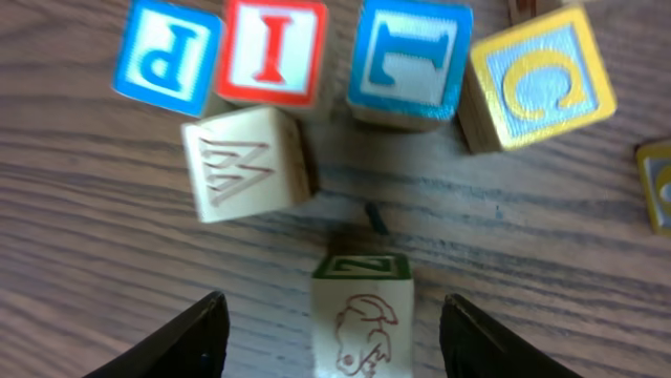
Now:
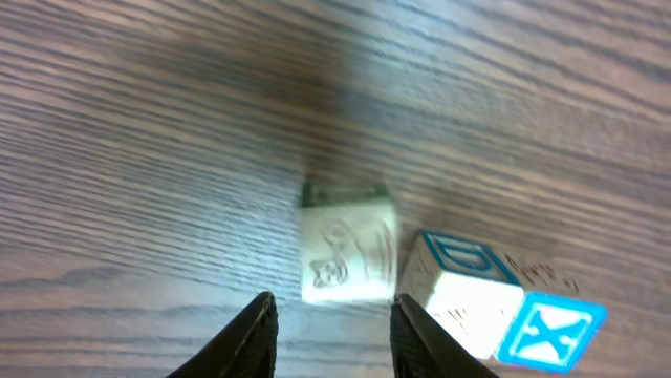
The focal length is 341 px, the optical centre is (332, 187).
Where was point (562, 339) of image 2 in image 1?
out of view
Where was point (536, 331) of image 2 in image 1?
out of view
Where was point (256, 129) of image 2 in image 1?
out of view
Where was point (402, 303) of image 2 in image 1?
on the gripper
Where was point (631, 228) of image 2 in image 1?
out of view
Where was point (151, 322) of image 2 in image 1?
out of view
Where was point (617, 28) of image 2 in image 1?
out of view
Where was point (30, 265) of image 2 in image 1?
out of view
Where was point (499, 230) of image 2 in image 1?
out of view
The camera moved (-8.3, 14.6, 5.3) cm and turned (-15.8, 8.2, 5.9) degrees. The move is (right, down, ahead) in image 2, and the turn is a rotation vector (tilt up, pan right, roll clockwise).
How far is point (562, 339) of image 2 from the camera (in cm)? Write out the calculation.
In image 1: out of view, so can't triangulate
Estimated depth ≈ 11.6 cm
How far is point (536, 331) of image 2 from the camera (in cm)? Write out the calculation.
In image 1: out of view, so can't triangulate
Estimated depth ≈ 11.5 cm
